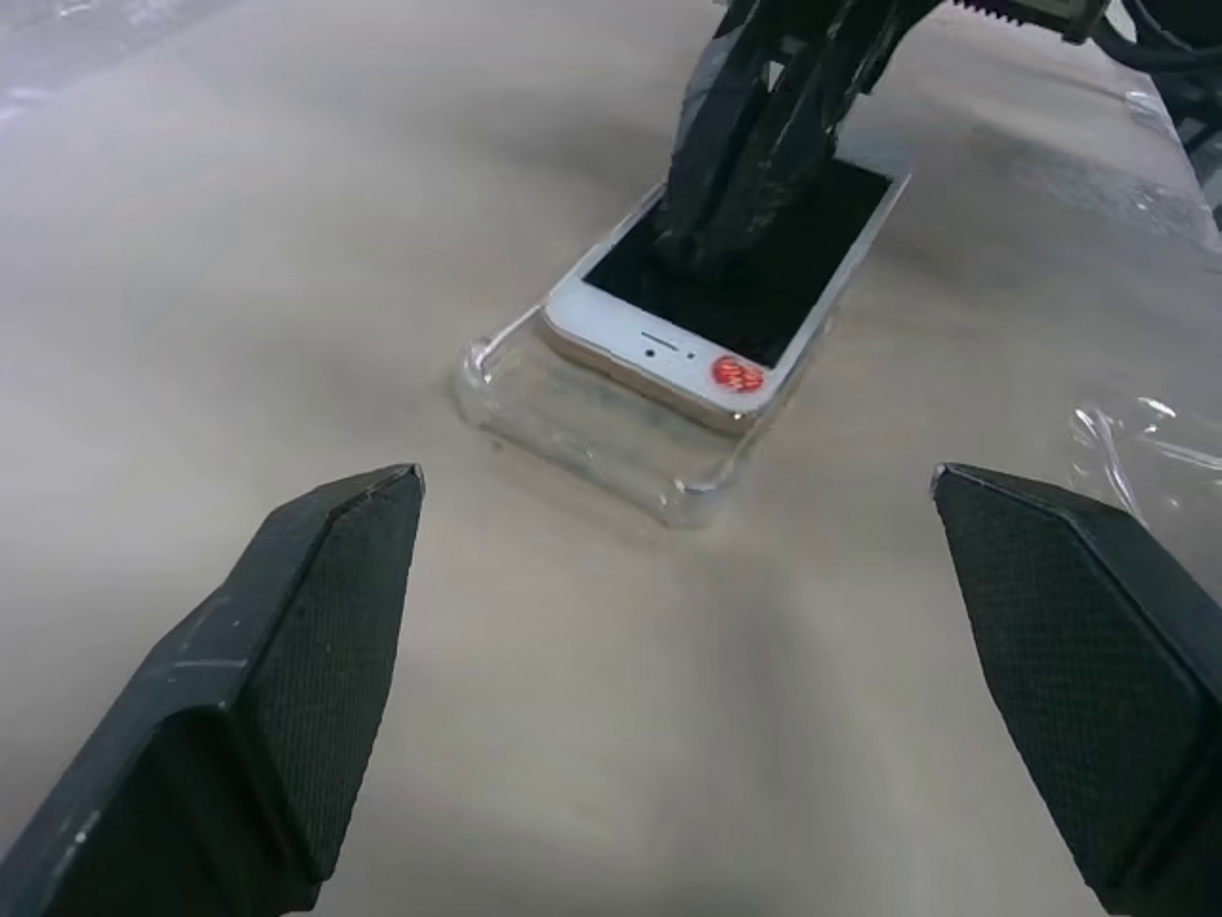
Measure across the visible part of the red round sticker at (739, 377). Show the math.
True size: about 1.0 cm
Endpoints: (713, 365), (760, 386)
Size in the image = sqrt((760 - 713)^2 + (386 - 365)^2) = 51 px
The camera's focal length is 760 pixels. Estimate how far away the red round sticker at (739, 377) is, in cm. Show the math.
Depth = focal length * true size / size in the image = 760 * 1.0 / 51 = 14.9 cm
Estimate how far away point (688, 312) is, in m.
0.161
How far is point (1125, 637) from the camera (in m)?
0.063
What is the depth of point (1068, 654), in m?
0.071
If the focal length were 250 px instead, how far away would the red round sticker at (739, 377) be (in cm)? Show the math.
Depth = focal length * true size / size in the image = 250 * 1.0 / 51 = 4.9 cm
